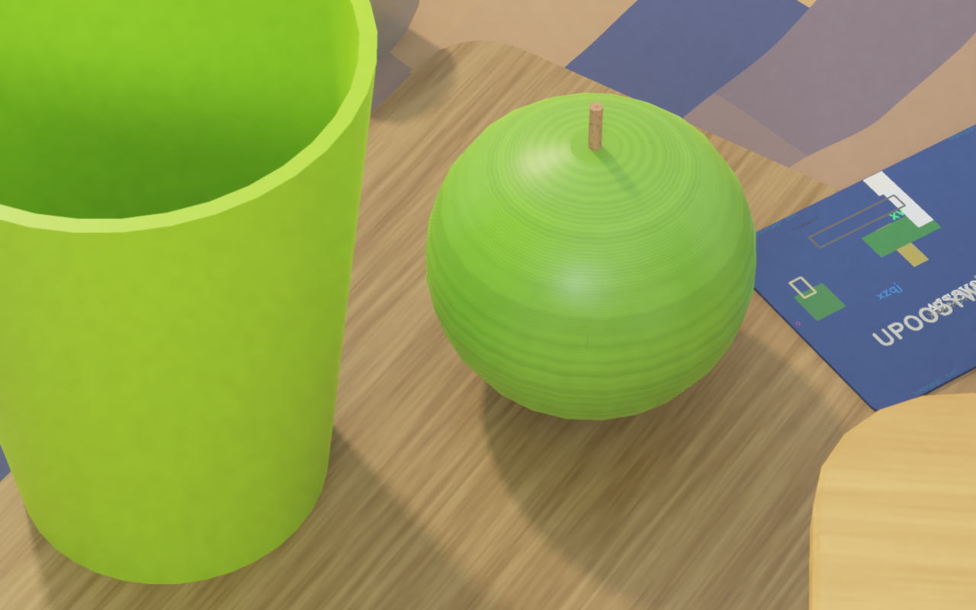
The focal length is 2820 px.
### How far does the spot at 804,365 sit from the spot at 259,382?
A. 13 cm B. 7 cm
A

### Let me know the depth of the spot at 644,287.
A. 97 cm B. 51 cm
B

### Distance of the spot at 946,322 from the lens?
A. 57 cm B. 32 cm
A

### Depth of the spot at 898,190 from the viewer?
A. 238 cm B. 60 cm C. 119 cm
B

